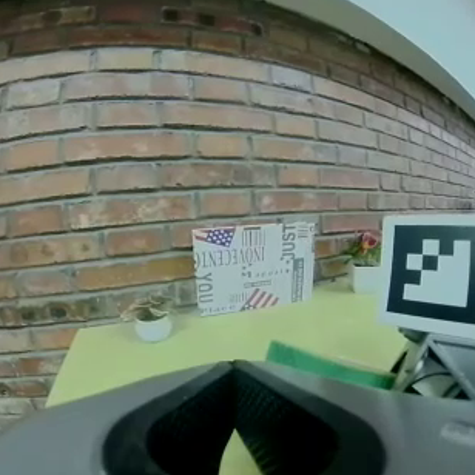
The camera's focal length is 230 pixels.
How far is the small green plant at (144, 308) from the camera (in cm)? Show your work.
Real size ~ 6.6 cm
Endpoints: (128, 308), (170, 308)
Size in the image = 170 - 128 = 42 px
Depth = focal length * real size / size in the image = 230 * 6.6 / 42 = 36.1 cm
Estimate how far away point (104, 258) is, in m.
0.403
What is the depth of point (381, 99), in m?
0.565
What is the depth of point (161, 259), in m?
0.439
